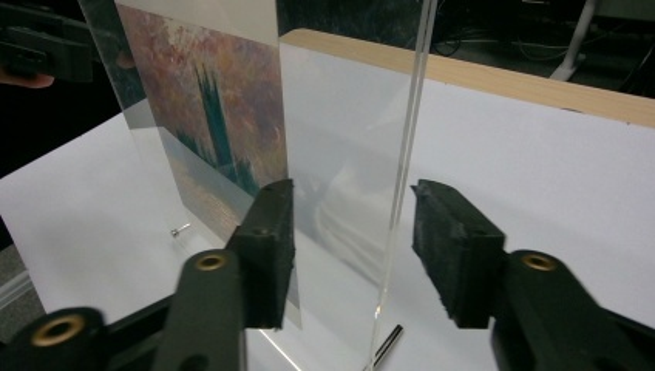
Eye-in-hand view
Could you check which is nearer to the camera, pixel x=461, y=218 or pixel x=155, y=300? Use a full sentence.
Of pixel x=461, y=218 and pixel x=155, y=300, the lower depth value goes to pixel x=461, y=218.
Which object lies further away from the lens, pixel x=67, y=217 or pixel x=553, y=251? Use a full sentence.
Of the two, pixel x=67, y=217 and pixel x=553, y=251, the farther is pixel x=67, y=217.
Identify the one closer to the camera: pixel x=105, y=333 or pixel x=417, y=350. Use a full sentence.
Comparing pixel x=105, y=333 with pixel x=417, y=350, the nearer to the camera is pixel x=105, y=333.
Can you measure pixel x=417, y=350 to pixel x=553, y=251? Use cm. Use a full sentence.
Pixel x=553, y=251 lies at a distance from pixel x=417, y=350 of about 13.8 cm.
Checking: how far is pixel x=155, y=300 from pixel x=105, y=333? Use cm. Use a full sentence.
The 3D distance between pixel x=155, y=300 and pixel x=105, y=333 comes to 26.8 cm.
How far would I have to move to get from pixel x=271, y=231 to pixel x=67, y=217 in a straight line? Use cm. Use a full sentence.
The Euclidean distance from pixel x=271, y=231 to pixel x=67, y=217 measures 42.8 cm.
